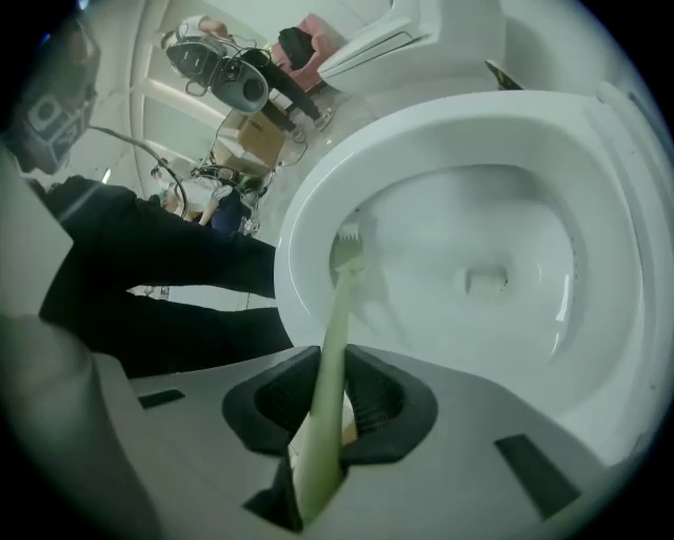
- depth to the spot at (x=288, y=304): 201 mm
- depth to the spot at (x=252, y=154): 1161 mm
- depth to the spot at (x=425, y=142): 144 mm
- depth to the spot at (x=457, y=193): 205 mm
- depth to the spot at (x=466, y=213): 218 mm
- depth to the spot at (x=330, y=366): 98 mm
